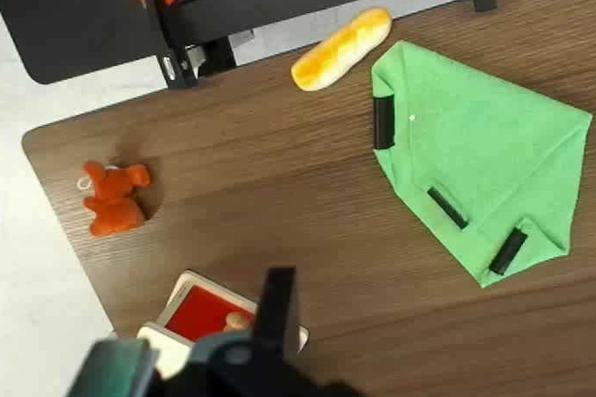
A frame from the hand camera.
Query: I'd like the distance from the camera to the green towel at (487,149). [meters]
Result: Estimated at 0.571 meters.
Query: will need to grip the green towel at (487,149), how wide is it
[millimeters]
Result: Best guess: 187 millimeters.
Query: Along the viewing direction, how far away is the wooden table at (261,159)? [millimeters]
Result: 620 millimeters, roughly.
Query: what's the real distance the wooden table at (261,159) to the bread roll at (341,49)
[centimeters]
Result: That's roughly 13.6 centimeters.
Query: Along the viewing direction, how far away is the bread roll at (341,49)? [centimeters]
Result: Maybe 55.7 centimeters.
